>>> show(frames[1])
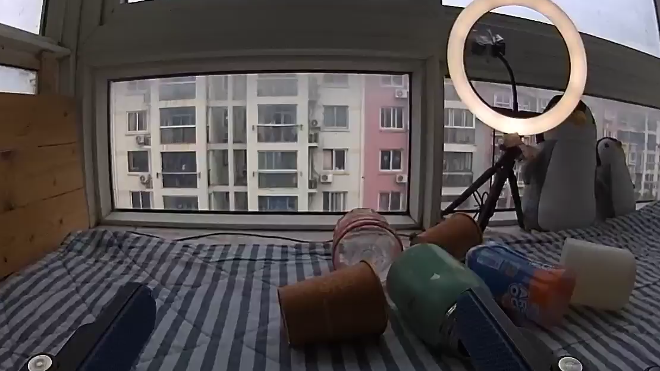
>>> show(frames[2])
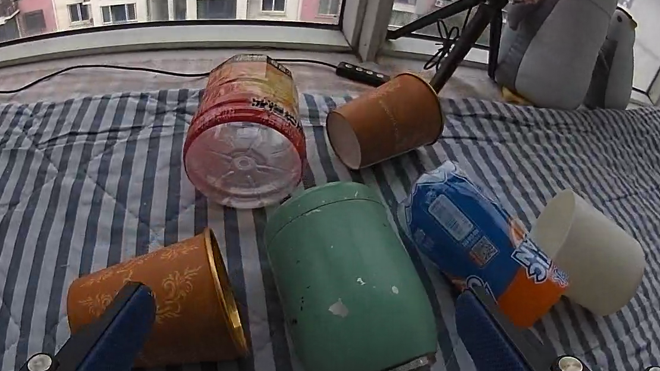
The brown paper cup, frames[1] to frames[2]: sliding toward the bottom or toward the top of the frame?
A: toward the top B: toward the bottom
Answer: A
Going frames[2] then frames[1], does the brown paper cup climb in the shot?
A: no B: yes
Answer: A
